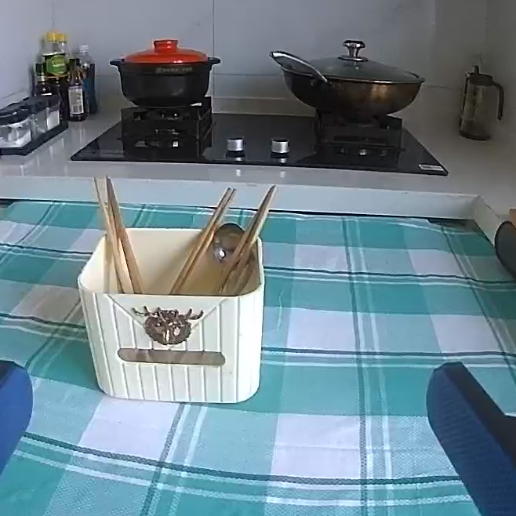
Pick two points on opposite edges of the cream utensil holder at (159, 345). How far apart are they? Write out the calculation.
Real span ≈ 15.5 cm
Edge pixels: (84, 312), (262, 317)
Span in pixels = √((262 − 84)² + (317 − 312)²) = 178 px
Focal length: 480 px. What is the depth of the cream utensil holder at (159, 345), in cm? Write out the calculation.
Depth = focal length × real span ÷ span in pixels = 480 × 15.5 ÷ 178 = 41.8 cm
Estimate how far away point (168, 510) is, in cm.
32.9
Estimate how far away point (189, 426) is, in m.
0.41
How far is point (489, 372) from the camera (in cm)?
45.4
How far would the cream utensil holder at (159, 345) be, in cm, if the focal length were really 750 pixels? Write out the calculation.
Depth = focal length × real span ÷ span in pixels = 750 × 15.5 ÷ 178 = 65.3 cm
